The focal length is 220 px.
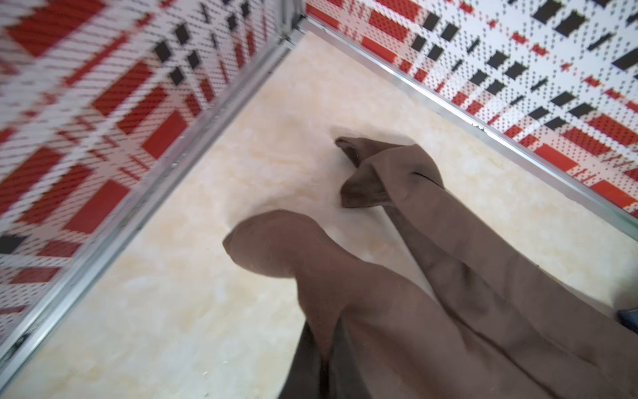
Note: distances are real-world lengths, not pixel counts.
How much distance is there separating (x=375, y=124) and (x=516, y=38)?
206 millimetres

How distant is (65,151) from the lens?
0.215 metres

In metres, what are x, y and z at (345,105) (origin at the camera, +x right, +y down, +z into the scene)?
(0.035, -0.132, 0.344)

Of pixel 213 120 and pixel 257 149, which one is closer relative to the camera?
pixel 257 149

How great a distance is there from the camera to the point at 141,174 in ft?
1.017

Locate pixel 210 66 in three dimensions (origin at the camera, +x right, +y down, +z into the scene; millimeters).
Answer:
(-161, -177, 323)

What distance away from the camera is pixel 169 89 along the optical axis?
0.925ft

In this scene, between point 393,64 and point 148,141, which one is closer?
point 148,141

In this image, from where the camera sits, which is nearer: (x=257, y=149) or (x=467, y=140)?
(x=257, y=149)

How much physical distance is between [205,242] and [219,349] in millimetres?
109

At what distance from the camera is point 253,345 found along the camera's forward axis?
0.243 meters

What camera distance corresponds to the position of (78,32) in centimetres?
18.0

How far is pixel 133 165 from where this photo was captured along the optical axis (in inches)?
11.48

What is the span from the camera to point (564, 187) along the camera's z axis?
38.9 centimetres

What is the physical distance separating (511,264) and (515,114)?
243mm

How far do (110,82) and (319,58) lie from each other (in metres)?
0.267

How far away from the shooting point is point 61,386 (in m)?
0.211
